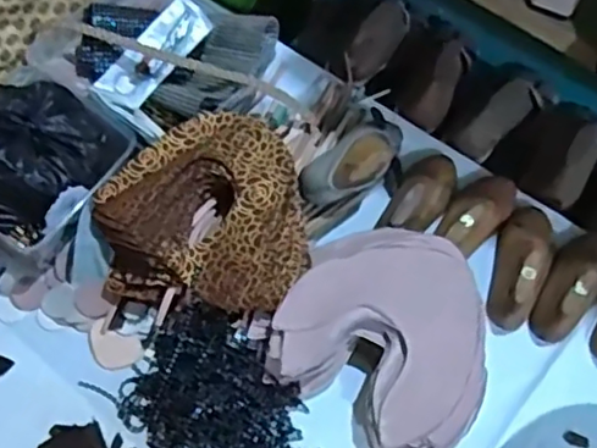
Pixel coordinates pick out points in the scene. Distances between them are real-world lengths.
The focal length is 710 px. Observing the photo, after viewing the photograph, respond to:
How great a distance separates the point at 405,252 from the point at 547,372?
0.579 ft

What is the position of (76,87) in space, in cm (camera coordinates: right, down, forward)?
(-22.5, -13.7, 70.7)

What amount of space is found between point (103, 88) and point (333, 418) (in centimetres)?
40.6

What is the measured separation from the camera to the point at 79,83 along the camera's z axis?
2.350ft

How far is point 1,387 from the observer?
2.010 ft

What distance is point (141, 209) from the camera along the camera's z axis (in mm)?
631

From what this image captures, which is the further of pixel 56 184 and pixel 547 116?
pixel 547 116

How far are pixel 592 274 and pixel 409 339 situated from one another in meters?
0.190

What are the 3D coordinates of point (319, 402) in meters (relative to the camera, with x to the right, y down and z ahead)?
(0.017, 0.161, 0.643)

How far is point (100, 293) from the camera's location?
64.4 cm

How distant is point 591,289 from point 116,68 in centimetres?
51.5

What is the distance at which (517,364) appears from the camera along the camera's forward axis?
0.692 meters

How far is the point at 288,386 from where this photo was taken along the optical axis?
633 millimetres

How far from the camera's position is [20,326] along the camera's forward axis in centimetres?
63.3

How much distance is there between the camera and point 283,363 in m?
0.607

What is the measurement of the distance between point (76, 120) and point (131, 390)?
263 mm

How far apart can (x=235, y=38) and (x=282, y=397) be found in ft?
1.235

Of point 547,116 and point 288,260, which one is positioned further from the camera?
point 547,116

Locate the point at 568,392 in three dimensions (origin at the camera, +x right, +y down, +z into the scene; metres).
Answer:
(0.244, 0.156, 0.684)

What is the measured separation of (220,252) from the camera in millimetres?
630
